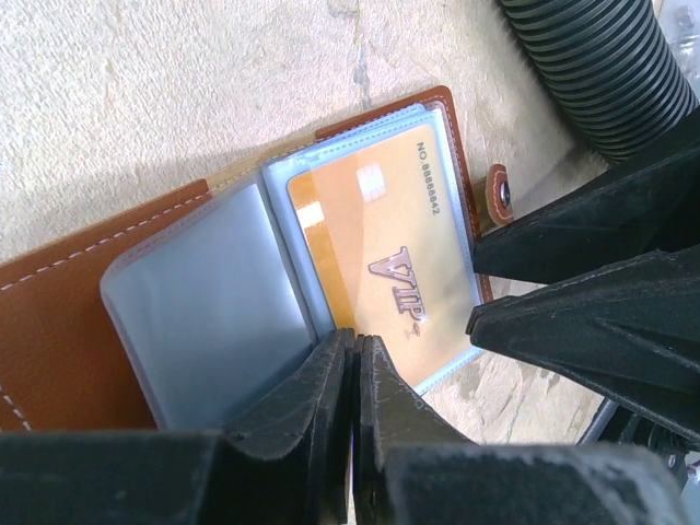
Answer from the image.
> How far does the camera sit from the card holder at (51, 317)?
It's 10.7 cm away.
> Who's farther from the camera here, the point at (269, 251) or the point at (407, 282)?
The point at (407, 282) is the more distant one.
> In this picture, how far from the camera is the point at (385, 254)?
15.1 cm.
> From where this photo was taken, how far away is the point at (388, 230)?
Somewhere near 15.1 cm.
> i need the depth for the point at (237, 259)
12.1 cm, roughly.
> Distance from camera to the point at (298, 222): does it exceed 5.5 cm? Write 1 for yes and 0 for no.
1
